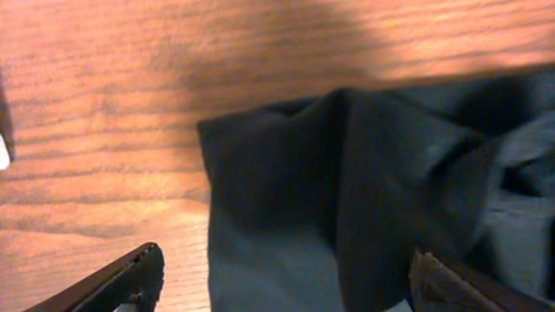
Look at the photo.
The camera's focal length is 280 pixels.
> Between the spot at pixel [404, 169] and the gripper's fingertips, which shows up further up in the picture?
the spot at pixel [404, 169]
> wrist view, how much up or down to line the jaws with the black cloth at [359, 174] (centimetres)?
up by 1.7 centimetres
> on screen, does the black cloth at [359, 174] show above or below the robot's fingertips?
above
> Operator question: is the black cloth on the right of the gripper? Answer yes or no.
yes
